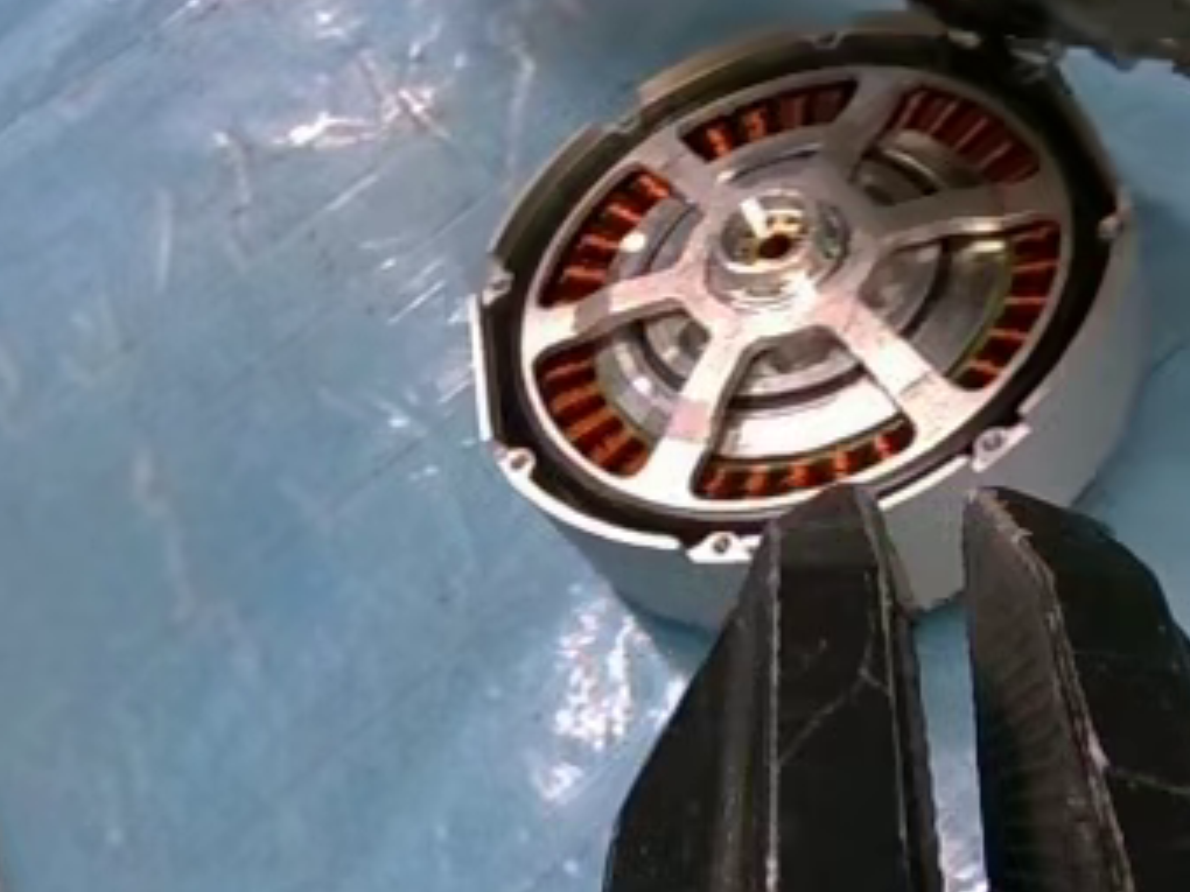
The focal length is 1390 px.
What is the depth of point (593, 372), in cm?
19.0
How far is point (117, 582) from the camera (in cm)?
23.9
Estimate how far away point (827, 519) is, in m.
0.09
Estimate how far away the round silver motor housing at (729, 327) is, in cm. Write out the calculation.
True size ≈ 9.0 cm
Opposite edges: (478, 348), (1141, 295)
Size in pixels = √((1141 − 478)² + (348 − 295)²) = 665 px
Distance = focal length × true size ÷ size in pixels = 1390 × 9.0 ÷ 665 = 18.8 cm
